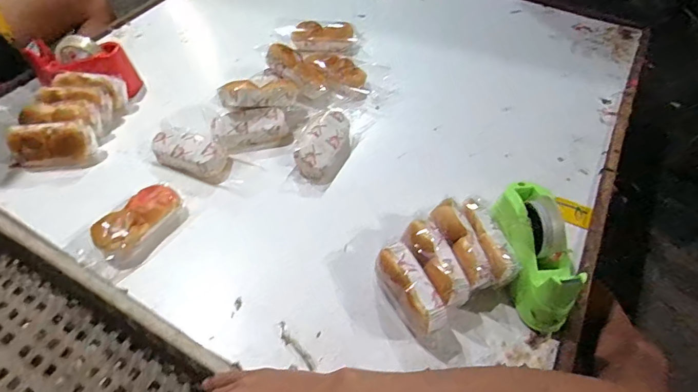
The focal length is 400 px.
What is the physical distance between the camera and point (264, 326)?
1.865 feet

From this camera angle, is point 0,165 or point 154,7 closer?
point 0,165

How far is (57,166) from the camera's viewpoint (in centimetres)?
75.4

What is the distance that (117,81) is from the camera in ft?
2.684

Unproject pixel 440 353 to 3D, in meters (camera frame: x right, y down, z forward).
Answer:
(0.124, 0.214, 0.549)

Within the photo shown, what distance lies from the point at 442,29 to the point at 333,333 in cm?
88.1

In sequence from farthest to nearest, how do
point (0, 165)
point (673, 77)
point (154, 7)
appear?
point (154, 7), point (0, 165), point (673, 77)

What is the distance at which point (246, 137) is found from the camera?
0.763 meters

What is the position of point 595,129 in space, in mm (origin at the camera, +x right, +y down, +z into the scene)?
(503, -137, 827)

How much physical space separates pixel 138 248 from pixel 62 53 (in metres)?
0.515

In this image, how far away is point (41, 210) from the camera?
0.691 metres

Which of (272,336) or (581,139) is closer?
(272,336)

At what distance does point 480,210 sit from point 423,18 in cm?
74.6

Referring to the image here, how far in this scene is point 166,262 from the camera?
650 mm

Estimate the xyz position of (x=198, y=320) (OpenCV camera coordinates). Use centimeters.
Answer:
(-21.2, 17.7, 57.1)

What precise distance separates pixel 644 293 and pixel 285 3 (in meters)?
1.210

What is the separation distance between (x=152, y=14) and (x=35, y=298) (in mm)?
871

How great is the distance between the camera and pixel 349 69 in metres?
0.886

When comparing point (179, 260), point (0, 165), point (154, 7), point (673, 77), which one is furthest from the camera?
point (154, 7)

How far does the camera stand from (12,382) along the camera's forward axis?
0.463 metres

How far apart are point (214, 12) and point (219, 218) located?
74.2 cm

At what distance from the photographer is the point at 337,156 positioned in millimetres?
743

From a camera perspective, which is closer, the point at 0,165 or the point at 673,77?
the point at 673,77
